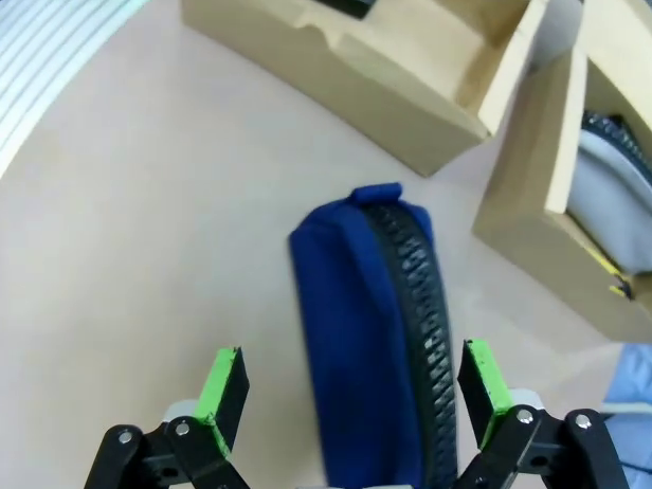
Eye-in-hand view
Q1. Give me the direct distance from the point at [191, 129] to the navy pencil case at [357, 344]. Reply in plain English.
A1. Between the point at [191, 129] and the navy pencil case at [357, 344], the distance is 0.187m.

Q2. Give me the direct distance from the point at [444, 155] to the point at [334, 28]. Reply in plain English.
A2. Between the point at [444, 155] and the point at [334, 28], the distance is 0.113m.

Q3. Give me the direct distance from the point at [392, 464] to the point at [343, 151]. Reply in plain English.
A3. Between the point at [392, 464] and the point at [343, 151], the distance is 0.215m.

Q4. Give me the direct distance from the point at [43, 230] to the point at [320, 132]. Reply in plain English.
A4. Between the point at [43, 230] and the point at [320, 132], the distance is 0.218m.

